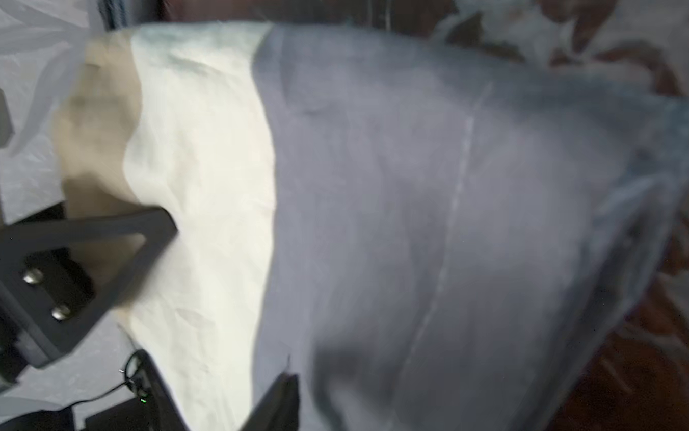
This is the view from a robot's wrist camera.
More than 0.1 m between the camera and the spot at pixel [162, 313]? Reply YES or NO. YES
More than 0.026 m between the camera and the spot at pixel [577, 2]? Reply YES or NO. YES
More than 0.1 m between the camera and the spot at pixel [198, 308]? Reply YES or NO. YES
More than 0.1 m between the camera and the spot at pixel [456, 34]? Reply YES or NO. NO
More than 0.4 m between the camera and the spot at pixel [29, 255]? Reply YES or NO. NO
